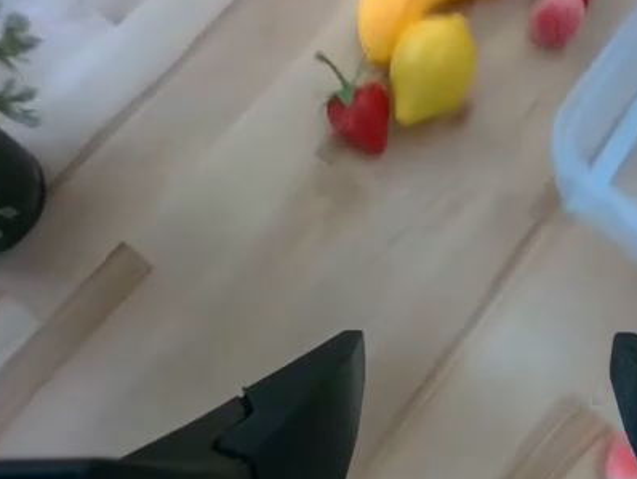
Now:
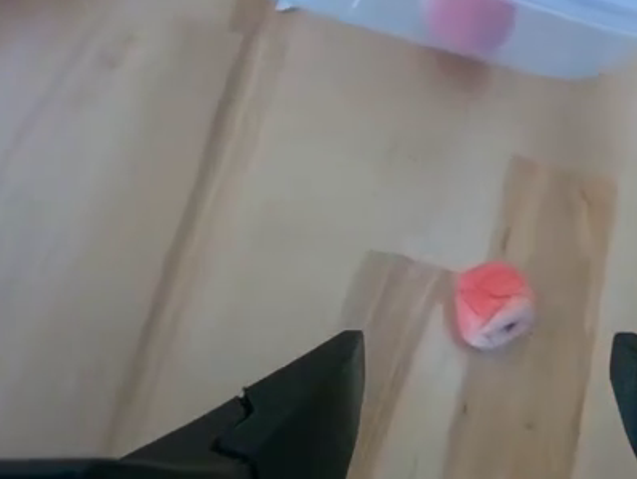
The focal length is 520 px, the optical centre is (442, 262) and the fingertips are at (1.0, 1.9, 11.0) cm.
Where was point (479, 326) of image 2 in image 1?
out of view
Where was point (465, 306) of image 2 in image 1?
[617, 463]
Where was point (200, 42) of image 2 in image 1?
[507, 215]
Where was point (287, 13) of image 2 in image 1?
[568, 215]
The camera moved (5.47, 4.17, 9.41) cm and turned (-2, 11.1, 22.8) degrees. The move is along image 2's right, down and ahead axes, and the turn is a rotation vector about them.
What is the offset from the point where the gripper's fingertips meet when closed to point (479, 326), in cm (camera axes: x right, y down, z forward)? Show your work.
Match in image 1: out of view, so can't triangulate
Depth ≈ 15.9 cm
Right of the camera = (x − centre x) × depth / focal length = (479 − 442) × 15.9 / 520 = 1.1 cm
Down from the camera = (y − centre y) × depth / focal length = (326 − 262) × 15.9 / 520 = 2.0 cm
From the fingertips = (right, down, depth) − fingertips = (1.1, 2.0, 15.9) − (1.0, 1.9, 11.0) = (0.1, 0.1, 4.9) cm
Is that point where the fingertips would close? no
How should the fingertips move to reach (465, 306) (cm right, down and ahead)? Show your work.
Match in image 1: (617, 463)
Lens distortion: small
Without the rotation = (617, 463) rotated by (2, -11.1, -22.8) degrees = (567, 374)
Parallax in x = 567 − 465 = 102 px
Pixels from centre = 567 − 442 = 125 px
Depth = (focal length × move right − pixels from centre × move ahead) / parallax = (520 × 5.47 − 125 × 9.41) / 102 = (2844.4 − 1176.25) / 102 = 1668.15 / 102 = 16.4 cm
Right of the camera = (x − centre x) × depth / focal length = (465 − 442) × 16.4 / 520 = 0.7 cm
Down from the camera = (y − centre y) × depth / focal length = (306 − 262) × 16.4 / 520 = 1.4 cm
From the fingertips = (right, down, depth) − fingertips = (0.7, 1.4, 16.4) − (1.0, 1.9, 11.0) = (-0.3, -0.5, 5.4) cm
Is that point where the fingertips would close? no
